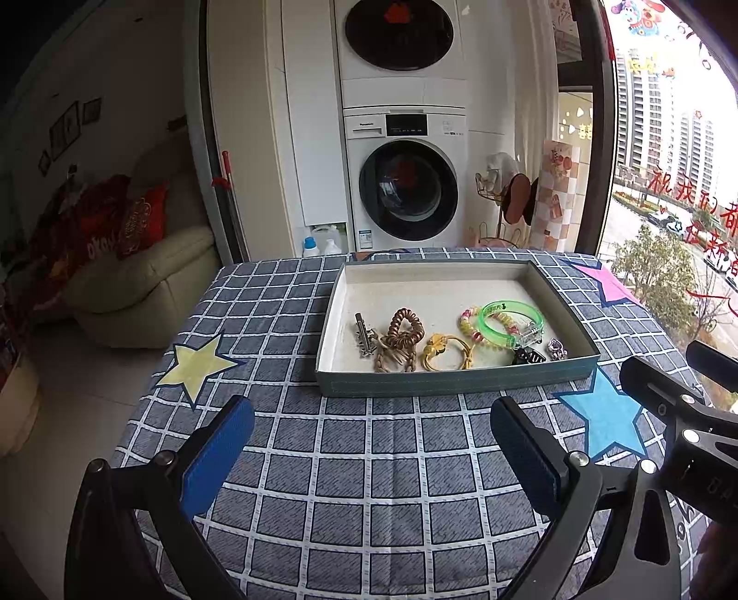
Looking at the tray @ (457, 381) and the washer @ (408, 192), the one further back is the washer.
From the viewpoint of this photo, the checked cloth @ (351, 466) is 8.0 inches away.
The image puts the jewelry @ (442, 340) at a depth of 11.8 inches.
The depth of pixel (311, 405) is 10.0 inches.
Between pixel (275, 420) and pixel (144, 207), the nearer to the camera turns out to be pixel (275, 420).
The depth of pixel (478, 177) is 48.5 inches.
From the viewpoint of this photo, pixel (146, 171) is 47.6 inches away.
